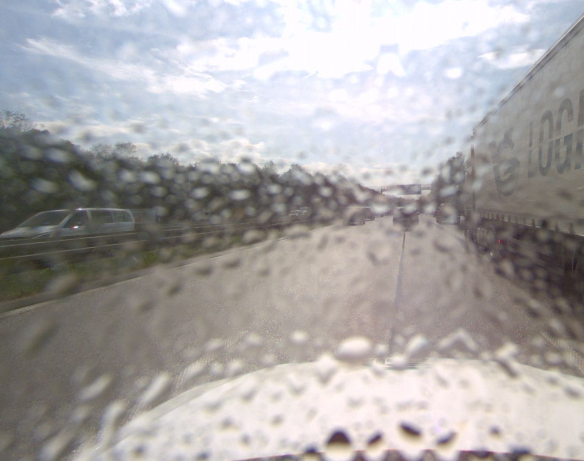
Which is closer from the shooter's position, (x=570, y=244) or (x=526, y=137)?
(x=570, y=244)

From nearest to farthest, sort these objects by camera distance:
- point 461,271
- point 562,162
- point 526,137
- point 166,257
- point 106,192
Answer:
point 562,162 < point 526,137 < point 461,271 < point 166,257 < point 106,192

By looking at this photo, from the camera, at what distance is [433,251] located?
13.2 m

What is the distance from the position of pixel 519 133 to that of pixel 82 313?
7.87m

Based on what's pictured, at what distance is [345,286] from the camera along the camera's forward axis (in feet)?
26.4

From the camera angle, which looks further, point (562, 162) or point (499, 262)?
point (499, 262)

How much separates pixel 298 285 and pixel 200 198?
242 feet

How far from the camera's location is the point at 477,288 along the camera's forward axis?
270 inches

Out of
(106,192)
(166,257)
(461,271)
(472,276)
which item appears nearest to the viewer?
(472,276)

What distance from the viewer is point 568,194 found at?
490 cm

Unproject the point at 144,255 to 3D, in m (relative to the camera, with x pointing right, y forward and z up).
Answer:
(-3.94, 12.96, -0.66)

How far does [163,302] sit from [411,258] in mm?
6744

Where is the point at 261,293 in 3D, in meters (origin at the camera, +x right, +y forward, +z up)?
(-0.46, 7.74, -1.11)

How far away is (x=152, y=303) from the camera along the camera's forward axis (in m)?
7.55

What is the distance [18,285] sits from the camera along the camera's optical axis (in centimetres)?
896

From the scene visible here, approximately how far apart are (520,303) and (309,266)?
5.97 metres

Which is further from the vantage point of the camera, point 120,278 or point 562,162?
point 120,278

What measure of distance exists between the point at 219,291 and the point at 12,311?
3541 millimetres

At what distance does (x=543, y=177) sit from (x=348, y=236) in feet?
52.2

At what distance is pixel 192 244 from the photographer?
1601 centimetres

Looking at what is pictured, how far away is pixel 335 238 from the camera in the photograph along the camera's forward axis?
21121mm

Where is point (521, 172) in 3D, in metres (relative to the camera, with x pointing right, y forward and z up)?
(4.43, 7.03, 1.09)

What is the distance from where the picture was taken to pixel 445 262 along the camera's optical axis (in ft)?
34.1
